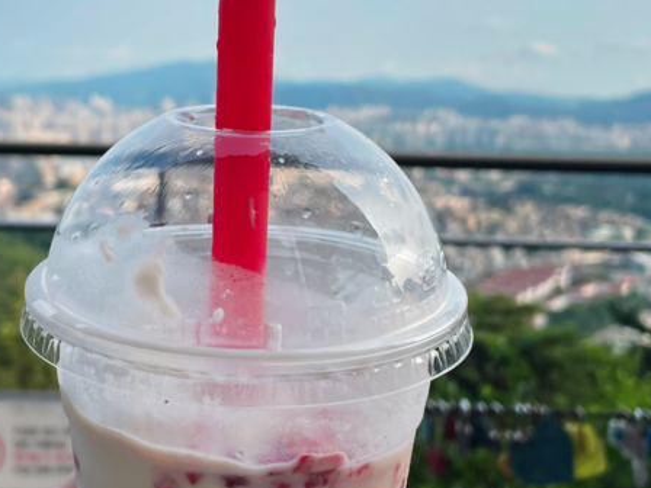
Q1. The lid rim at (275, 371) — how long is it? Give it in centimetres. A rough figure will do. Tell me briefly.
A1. around 10 centimeters

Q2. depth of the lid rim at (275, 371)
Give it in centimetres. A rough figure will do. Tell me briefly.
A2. Maybe 27 centimeters.

